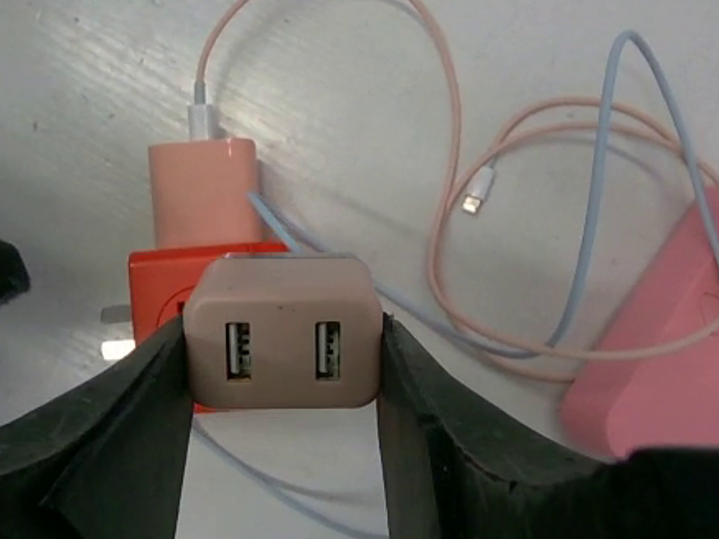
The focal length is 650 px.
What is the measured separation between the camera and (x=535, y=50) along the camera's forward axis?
0.293m

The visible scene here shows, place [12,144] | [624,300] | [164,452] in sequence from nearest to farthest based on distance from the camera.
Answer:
1. [164,452]
2. [12,144]
3. [624,300]

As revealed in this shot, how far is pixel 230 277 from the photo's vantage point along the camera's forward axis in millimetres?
139

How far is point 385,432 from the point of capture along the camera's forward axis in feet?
0.421

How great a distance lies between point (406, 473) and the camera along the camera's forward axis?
0.100 m

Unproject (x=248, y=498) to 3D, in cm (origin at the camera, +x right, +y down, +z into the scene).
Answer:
(-4.9, 10.1, 28.4)

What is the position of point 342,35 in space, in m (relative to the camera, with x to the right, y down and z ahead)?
(-0.008, -0.104, 0.285)

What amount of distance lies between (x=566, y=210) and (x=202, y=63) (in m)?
0.174

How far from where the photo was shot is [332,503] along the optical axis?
0.287 metres

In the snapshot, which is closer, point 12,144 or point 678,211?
point 12,144

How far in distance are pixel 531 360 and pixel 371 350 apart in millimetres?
180

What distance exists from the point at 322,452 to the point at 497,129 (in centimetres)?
16.3

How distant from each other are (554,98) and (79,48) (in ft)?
0.698

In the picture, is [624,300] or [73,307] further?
[624,300]

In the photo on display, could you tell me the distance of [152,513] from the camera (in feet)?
0.346

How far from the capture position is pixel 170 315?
22.3 centimetres

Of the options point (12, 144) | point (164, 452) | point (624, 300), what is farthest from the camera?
point (624, 300)

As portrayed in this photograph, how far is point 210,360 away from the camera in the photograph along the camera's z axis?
12.9 cm

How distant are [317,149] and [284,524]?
0.547 ft

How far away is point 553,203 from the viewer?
11.58 inches

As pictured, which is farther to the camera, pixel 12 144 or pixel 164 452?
pixel 12 144

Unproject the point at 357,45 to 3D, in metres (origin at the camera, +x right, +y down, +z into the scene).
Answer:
(-0.001, -0.100, 0.286)
